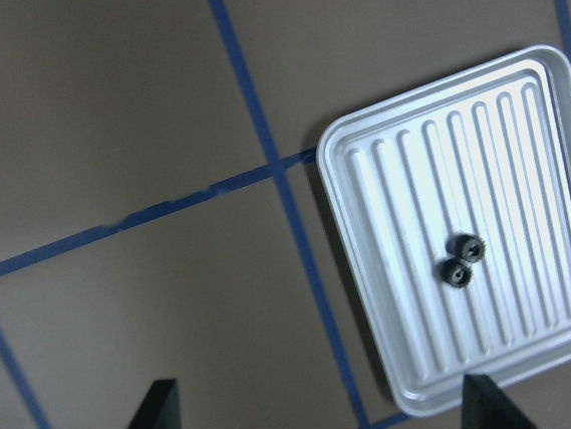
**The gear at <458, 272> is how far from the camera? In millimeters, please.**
370 millimeters or so.

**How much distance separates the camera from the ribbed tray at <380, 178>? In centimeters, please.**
Somewhere near 35 centimeters.

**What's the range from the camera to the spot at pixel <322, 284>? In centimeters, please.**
Maybe 37 centimeters.

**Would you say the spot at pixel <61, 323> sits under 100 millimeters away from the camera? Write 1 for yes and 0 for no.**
0

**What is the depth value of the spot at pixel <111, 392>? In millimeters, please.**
The spot at pixel <111, 392> sits about 369 millimeters away.

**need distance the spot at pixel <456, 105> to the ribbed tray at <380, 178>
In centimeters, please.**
My estimate is 8 centimeters.

